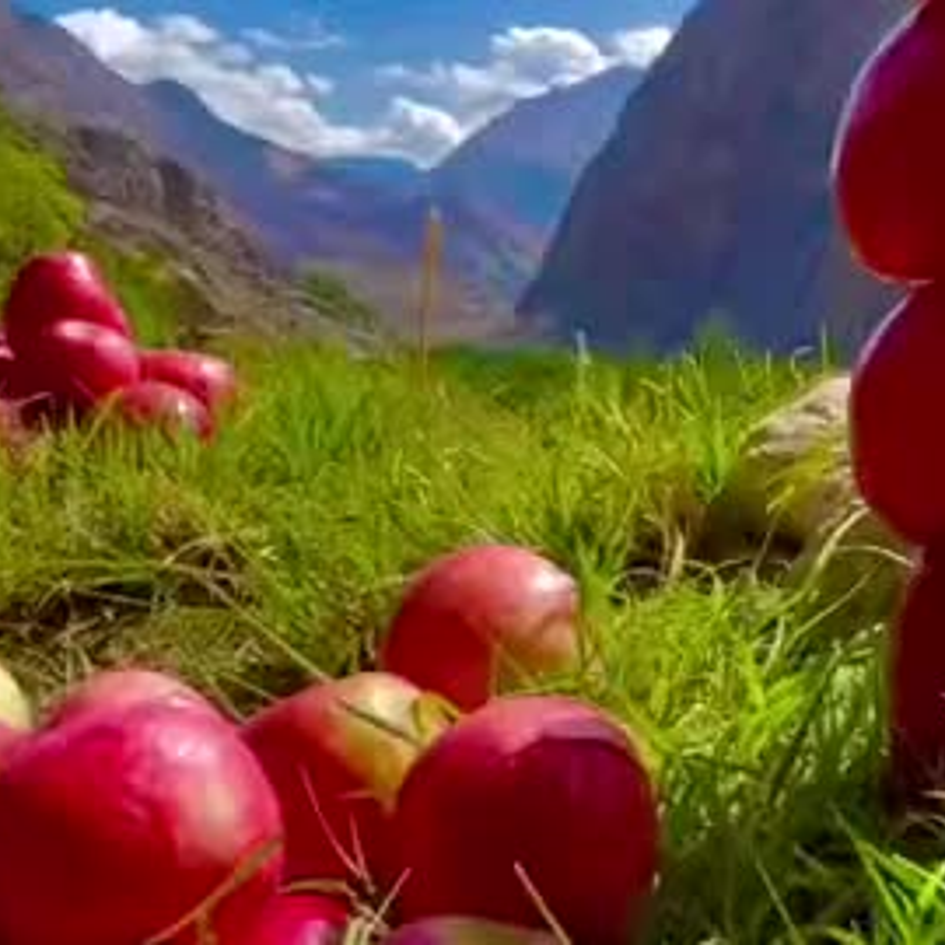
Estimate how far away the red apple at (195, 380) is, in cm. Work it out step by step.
Endpoints: (141, 352), (233, 397)
True size ≈ 7.8 cm
Size in pixels = sqrt((233 - 141)^2 + (397 - 352)^2) = 102 px
Focal length ≈ 2350 px
Distance from the camera = focal length * true size / size in pixels = 2350 * 7.8 / 102 = 179.7 cm
